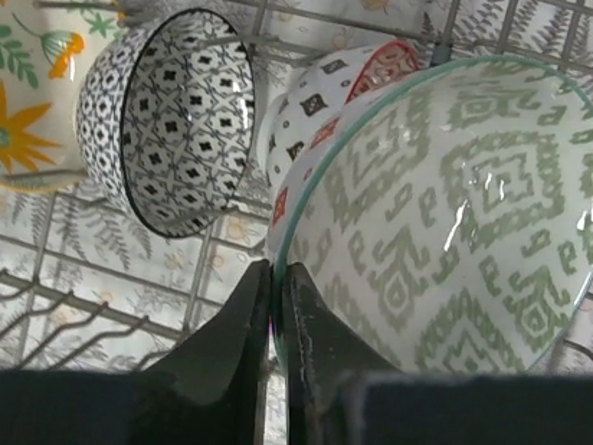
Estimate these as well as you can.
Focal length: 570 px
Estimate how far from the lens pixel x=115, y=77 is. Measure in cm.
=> about 23.5 centimeters
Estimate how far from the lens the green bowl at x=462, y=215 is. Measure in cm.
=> about 21.1 centimeters
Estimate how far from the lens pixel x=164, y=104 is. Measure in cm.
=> about 32.4 centimeters
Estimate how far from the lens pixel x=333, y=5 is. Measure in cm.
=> about 35.2 centimeters
